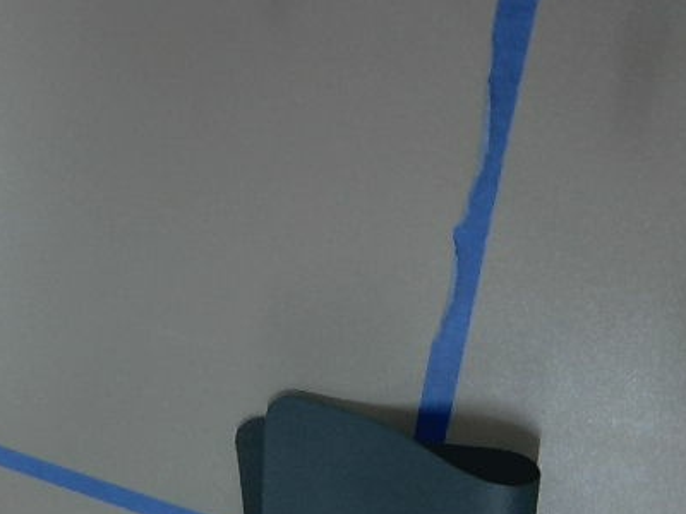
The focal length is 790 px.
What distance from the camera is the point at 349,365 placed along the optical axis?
262 millimetres

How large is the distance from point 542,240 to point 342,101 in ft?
0.229

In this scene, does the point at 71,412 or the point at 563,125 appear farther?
the point at 71,412

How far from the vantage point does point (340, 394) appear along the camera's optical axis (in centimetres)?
26.7

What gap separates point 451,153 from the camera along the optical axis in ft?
0.737

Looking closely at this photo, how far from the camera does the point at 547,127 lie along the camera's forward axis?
0.214 metres

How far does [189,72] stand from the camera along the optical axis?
0.238m

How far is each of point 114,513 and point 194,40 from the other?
7.61 inches

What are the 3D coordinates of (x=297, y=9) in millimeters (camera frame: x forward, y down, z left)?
(221, -71, 13)

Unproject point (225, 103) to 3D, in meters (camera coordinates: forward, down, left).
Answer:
(0.239, -0.047, 0.036)

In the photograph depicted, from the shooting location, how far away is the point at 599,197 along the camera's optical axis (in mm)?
218

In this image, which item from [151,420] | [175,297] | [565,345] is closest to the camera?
[565,345]

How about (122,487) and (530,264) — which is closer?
(530,264)

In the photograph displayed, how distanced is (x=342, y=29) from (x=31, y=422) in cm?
20.2

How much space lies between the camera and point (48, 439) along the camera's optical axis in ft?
1.033

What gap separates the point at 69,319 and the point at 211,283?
0.063 metres

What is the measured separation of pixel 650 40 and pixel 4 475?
0.964 feet

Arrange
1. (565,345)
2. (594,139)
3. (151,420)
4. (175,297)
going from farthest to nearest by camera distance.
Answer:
(151,420)
(175,297)
(565,345)
(594,139)

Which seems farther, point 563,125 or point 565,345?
point 565,345

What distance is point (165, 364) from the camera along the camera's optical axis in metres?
0.284

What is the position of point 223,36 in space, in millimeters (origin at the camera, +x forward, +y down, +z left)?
(230, -65, 35)

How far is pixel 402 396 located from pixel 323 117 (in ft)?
0.309

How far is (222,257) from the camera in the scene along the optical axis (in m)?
0.260
